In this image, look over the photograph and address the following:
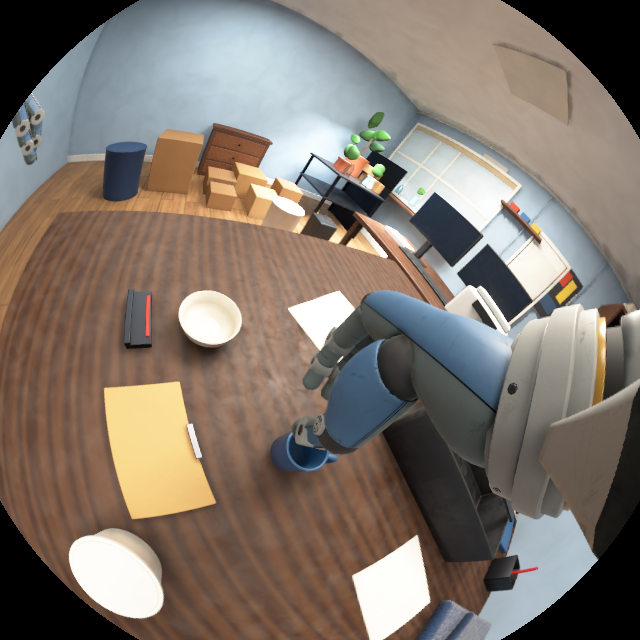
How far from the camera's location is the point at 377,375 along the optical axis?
11.1 cm

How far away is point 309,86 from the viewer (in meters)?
1.93

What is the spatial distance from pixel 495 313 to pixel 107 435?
1.80 m

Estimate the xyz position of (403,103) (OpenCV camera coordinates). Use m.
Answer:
(1.522, -3.947, 2.441)

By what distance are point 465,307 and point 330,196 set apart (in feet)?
7.70

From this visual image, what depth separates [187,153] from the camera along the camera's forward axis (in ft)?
4.93

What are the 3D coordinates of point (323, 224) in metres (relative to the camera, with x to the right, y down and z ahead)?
(0.039, -1.053, 2.289)

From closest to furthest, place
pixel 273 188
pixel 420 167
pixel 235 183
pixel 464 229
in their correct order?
pixel 464 229
pixel 235 183
pixel 273 188
pixel 420 167

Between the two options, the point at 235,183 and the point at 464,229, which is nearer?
the point at 464,229

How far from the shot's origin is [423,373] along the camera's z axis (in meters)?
0.09

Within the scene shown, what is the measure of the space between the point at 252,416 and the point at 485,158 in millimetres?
3960

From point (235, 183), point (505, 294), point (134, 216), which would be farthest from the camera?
point (235, 183)

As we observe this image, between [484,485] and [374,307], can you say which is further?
[484,485]

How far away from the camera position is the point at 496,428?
51 mm

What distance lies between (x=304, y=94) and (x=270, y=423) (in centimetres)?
387.2

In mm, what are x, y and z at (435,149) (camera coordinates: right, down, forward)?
(1937, -2859, 2578)

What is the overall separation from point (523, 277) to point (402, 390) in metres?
3.16

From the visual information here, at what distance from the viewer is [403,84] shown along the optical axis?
1.93 m

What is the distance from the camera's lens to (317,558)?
0.24 meters

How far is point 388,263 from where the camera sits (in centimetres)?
131.8

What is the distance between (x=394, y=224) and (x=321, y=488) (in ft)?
12.89

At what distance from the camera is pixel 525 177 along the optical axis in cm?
164.0
